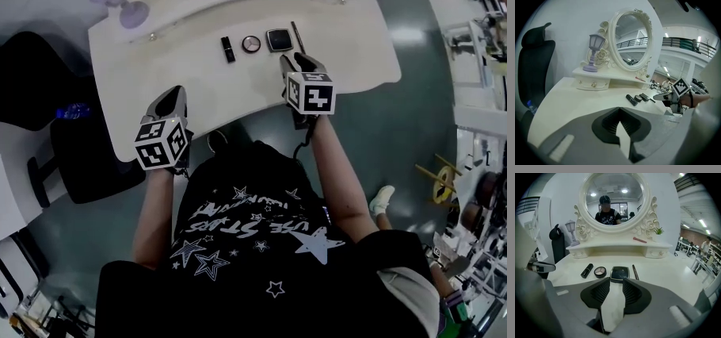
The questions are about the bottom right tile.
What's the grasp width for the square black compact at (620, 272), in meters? 0.066
